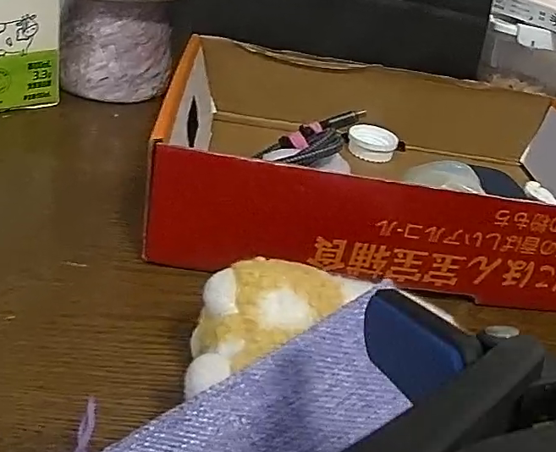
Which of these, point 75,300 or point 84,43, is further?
point 84,43

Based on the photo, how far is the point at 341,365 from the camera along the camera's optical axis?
7.89 inches

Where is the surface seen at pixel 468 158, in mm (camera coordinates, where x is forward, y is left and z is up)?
(542, -170, 55)

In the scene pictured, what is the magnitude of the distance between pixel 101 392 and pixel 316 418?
10.2 centimetres

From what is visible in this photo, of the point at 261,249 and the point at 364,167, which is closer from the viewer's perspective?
the point at 261,249

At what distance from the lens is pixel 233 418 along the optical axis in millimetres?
189

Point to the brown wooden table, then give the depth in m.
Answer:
(15, 219), 0.343 m

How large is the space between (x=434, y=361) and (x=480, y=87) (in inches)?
17.62

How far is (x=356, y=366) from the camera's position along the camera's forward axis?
7.95 inches

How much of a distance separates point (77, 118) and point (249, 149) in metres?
0.140

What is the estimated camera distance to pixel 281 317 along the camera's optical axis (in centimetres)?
23.0

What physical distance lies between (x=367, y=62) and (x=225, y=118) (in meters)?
0.130

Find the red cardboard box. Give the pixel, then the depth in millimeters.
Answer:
[404,245], 326 millimeters

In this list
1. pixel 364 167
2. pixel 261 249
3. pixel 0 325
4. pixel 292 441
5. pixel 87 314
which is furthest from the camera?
pixel 364 167

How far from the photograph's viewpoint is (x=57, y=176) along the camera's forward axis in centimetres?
39.6

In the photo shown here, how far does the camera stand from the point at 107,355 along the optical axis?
270 mm

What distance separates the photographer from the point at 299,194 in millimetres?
309

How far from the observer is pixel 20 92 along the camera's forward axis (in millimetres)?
466

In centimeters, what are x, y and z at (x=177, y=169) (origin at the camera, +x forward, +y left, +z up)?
(30.1, 4.8, 2.7)
